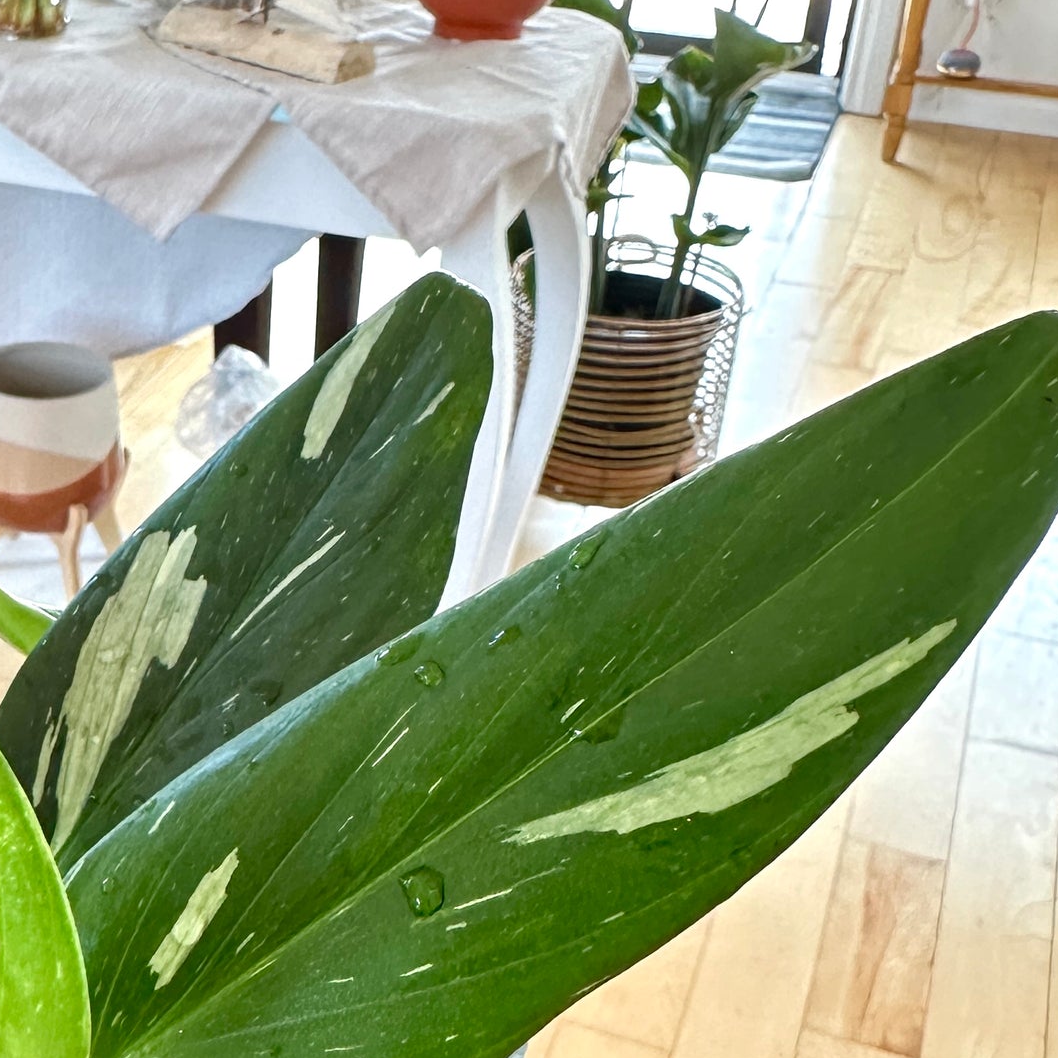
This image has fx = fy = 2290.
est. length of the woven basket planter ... 1 ft.
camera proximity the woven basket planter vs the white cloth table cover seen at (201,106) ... The white cloth table cover.
